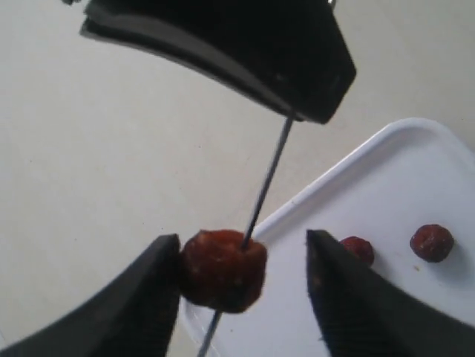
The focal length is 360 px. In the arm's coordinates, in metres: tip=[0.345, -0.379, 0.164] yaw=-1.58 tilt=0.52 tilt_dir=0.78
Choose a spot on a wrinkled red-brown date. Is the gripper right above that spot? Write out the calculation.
Wrinkled red-brown date: pixel (221, 279)
Where the gripper would land: (241, 259)
Gap right in the picture: about -0.001 m
Gap up in the picture: about -0.003 m
Picture right, in the arm's axes = (cos(yaw), sin(yaw)) = (cos(-1.58), sin(-1.58)) = (-0.009, -1.000)
Picture up, in the arm's axes = (-sin(yaw), cos(yaw)) = (1.000, -0.009)
Move = gap right * picture right + gap up * picture up = -0.001 * (-0.009, -1.000) + (-0.003) * (1.000, -0.009) = (-0.003, 0.001) m
Goal = tip + move = (0.345, -0.379) + (-0.003, 0.001) = (0.342, -0.378) m
Distance to move = sqrt((-0.003)^2 + 0.001^2) = 0.003 m
Lined up (within 0.02 m)? 0.003 < 0.02, so yes
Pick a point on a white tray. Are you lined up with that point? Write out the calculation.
White tray: pixel (408, 178)
Where the gripper would land: (241, 259)
Gap right in the picture: about 0.058 m
Gap up in the picture: about 0.020 m
Picture right, in the arm's axes = (cos(yaw), sin(yaw)) = (cos(-1.58), sin(-1.58)) = (-0.009, -1.000)
Picture up, in the arm's axes = (-sin(yaw), cos(yaw)) = (1.000, -0.009)
Move = gap right * picture right + gap up * picture up = 0.058 * (-0.009, -1.000) + 0.020 * (1.000, -0.009) = (0.019, -0.058) m
Goal = tip + move = (0.345, -0.379) + (0.019, -0.058) = (0.364, -0.437) m
Distance to move = sqrt(0.019^2 + (-0.058)^2) = 0.061 m
Lined up (within 0.02 m)? 0.061 >= 0.02, so no
